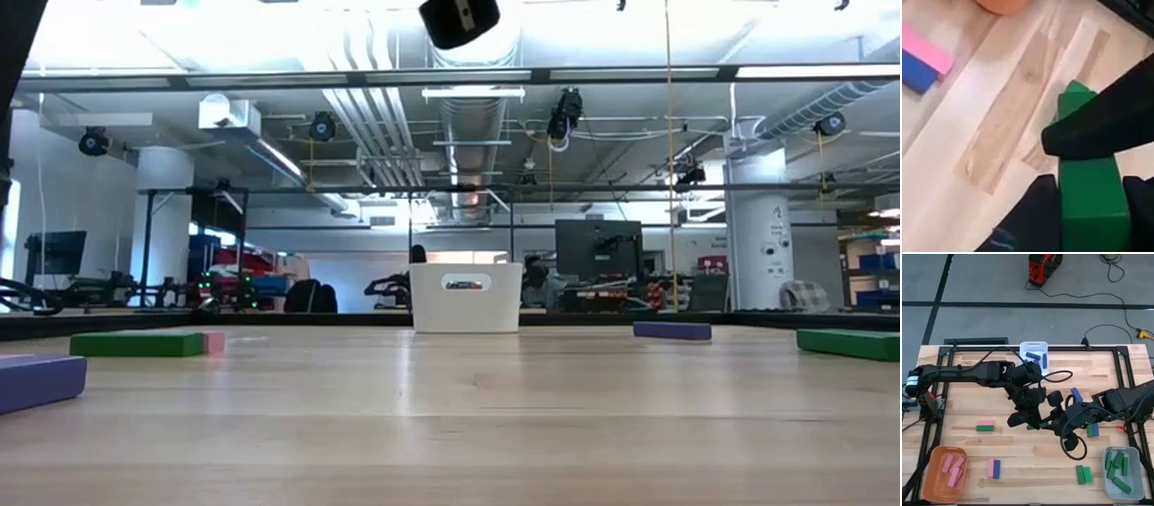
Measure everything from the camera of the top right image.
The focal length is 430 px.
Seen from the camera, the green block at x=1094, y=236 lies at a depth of 8.6 cm.
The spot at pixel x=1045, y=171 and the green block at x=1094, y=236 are 35.1 cm apart.
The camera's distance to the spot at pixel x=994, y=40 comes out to 48.4 cm.
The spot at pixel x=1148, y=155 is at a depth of 49.9 cm.
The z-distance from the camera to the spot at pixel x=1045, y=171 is 43.6 cm.
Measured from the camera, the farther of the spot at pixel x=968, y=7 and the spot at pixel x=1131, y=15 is the spot at pixel x=1131, y=15.
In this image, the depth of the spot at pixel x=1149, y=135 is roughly 10.2 cm.
